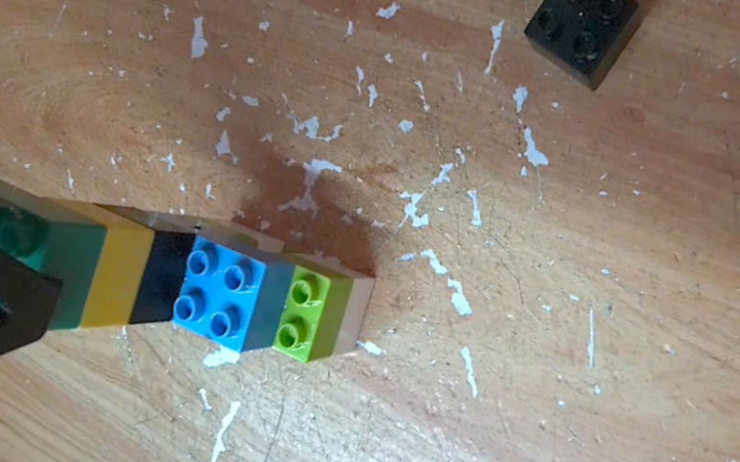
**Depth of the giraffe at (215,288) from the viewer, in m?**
Its depth is about 0.25 m.

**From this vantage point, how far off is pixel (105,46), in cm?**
Somewhere near 36 cm.

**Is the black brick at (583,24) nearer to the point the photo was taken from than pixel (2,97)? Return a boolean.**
true

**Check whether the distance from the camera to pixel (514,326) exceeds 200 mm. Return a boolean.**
true

